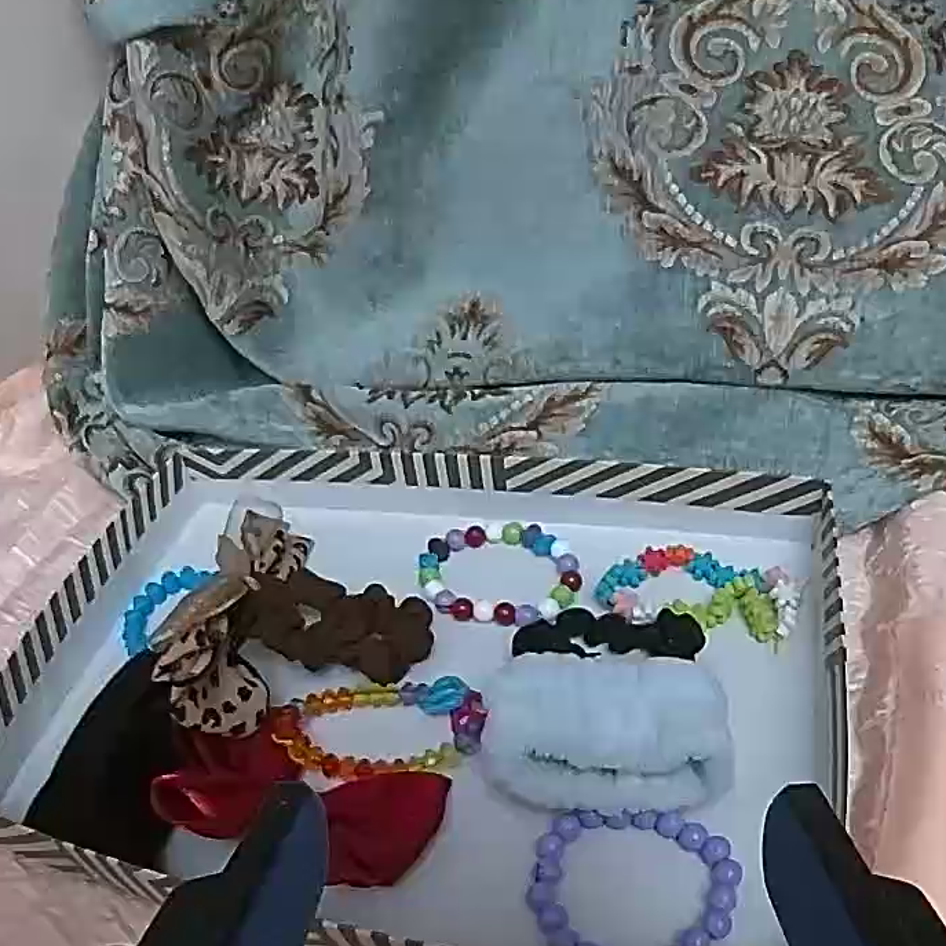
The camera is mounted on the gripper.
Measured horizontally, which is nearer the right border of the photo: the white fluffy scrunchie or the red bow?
the white fluffy scrunchie
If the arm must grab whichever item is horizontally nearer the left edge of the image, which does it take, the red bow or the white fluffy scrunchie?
the red bow
